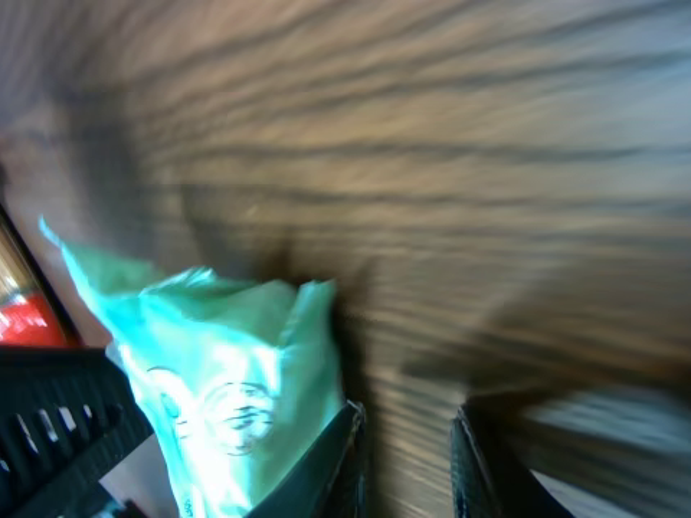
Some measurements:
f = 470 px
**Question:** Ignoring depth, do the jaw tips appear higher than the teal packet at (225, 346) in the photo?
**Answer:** No.

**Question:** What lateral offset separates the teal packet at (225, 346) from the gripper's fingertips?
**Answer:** It comes to 3.5 cm to the left.

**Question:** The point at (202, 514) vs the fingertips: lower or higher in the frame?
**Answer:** In the frame, the point at (202, 514) appears lower than the fingertips.

